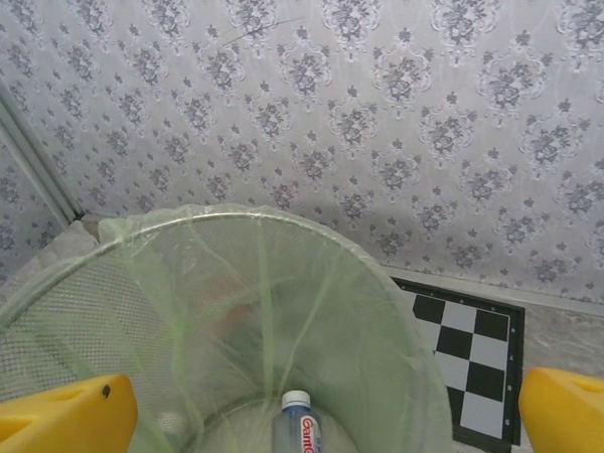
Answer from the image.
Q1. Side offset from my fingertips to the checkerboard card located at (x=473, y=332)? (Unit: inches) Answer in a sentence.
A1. Seen from the wrist camera, the checkerboard card located at (x=473, y=332) is offset from the fingertips by 7.4 in right.

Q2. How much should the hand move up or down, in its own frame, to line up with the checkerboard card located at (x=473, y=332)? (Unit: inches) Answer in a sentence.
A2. The up/down move of the end effector in its own frame that lines it up with the checkerboard card located at (x=473, y=332) is 9.4 in down.

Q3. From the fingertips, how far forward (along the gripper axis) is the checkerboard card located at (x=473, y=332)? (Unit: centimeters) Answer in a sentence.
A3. Along the tool axis, the checkerboard card located at (x=473, y=332) sits beyond the tool tip by 32.4 cm.

